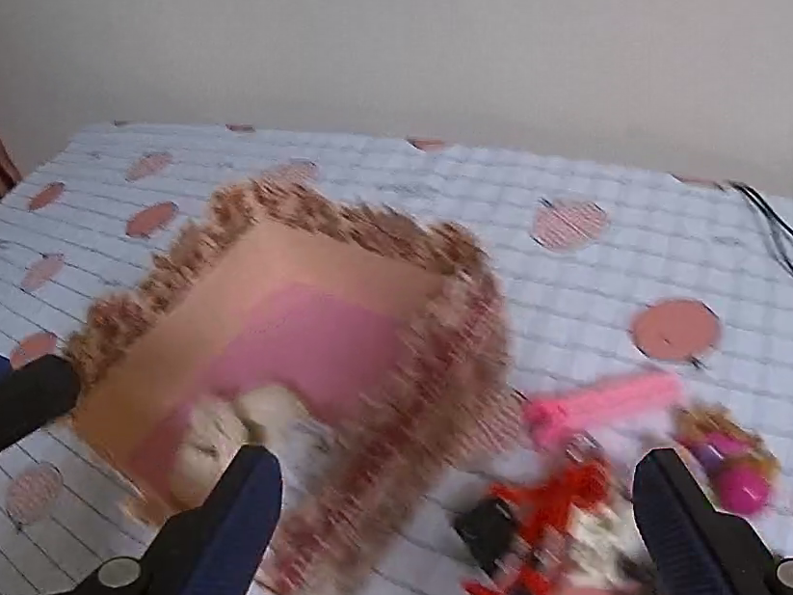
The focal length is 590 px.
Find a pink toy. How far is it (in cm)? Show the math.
Pixel: (550, 417)
Opposite edges: (527, 428), (681, 389)
Size in pixels = sqrt((681 - 527)^2 + (428 - 389)^2) = 159 px
Real size: about 10.8 cm
Distance from the camera = focal length * real size / size in pixels = 590 * 10.8 / 159 = 40.1 cm
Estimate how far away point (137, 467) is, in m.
0.402
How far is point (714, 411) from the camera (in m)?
0.346
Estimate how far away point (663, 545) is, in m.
0.095
